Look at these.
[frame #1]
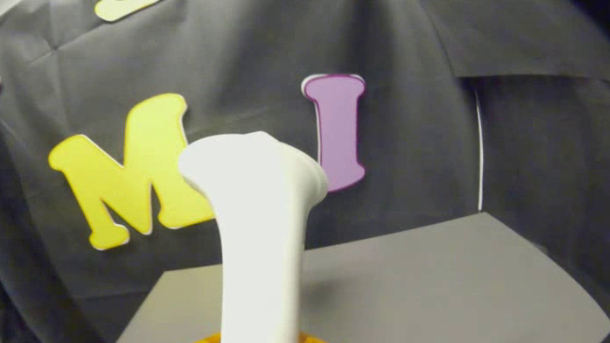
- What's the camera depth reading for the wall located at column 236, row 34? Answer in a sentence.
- Measured from the camera, the wall located at column 236, row 34 is 49.0 centimetres away.
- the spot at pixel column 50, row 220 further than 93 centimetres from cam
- no
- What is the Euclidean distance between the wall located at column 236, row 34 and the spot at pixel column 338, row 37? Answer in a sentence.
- The distance from the wall located at column 236, row 34 to the spot at pixel column 338, row 37 is 20.3 centimetres.
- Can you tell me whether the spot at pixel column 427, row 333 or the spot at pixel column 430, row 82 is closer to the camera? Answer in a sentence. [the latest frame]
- In the comparison between the spot at pixel column 427, row 333 and the spot at pixel column 430, row 82, the closer to the camera is the spot at pixel column 427, row 333.
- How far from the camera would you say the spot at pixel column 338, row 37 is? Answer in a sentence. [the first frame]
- Measured from the camera, the spot at pixel column 338, row 37 is 52.3 centimetres away.
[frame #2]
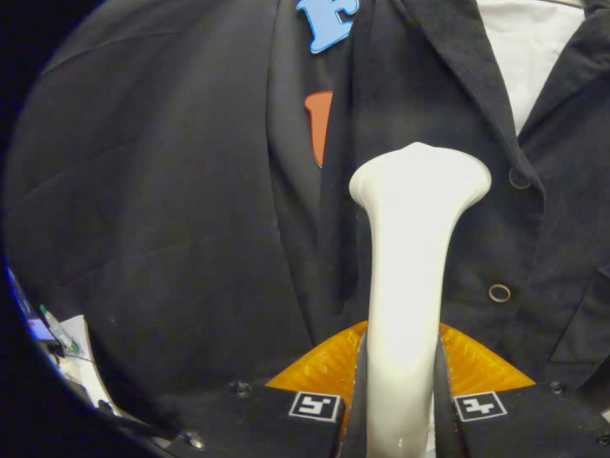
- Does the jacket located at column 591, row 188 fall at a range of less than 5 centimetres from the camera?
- no
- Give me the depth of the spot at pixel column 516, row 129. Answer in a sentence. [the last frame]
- The depth of the spot at pixel column 516, row 129 is 15.5 centimetres.
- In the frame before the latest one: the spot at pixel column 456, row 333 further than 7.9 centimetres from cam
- yes
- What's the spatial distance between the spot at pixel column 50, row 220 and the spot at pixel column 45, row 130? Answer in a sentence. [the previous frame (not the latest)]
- The estimated distance from the spot at pixel column 45, row 130 to the spot at pixel column 50, row 220 is 25.4 centimetres.
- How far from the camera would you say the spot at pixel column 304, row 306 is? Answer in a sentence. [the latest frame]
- The camera sees the spot at pixel column 304, row 306 at a depth of 114.7 centimetres.
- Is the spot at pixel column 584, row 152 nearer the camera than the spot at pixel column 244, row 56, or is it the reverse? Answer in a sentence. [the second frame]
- Between the spot at pixel column 584, row 152 and the spot at pixel column 244, row 56, the one that comes first in depth is the spot at pixel column 584, row 152.
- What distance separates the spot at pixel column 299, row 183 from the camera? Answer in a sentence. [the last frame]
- The spot at pixel column 299, row 183 lies at roughly 85.0 centimetres from the camera.
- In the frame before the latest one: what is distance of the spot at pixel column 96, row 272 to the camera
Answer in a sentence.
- The estimated depth of the spot at pixel column 96, row 272 from the camera is 50.8 centimetres.
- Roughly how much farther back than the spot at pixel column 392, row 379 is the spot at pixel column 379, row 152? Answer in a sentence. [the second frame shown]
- Seen from the camera, the spot at pixel column 379, row 152 lies further off than the spot at pixel column 392, row 379 by about 15.2 centimetres.
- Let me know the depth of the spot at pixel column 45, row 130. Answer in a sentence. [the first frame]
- Along the camera's viewing axis, the spot at pixel column 45, row 130 is 43.2 centimetres out.
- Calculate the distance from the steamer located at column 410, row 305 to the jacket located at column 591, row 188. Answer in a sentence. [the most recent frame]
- Between the steamer located at column 410, row 305 and the jacket located at column 591, row 188, the distance is 18.9 centimetres.
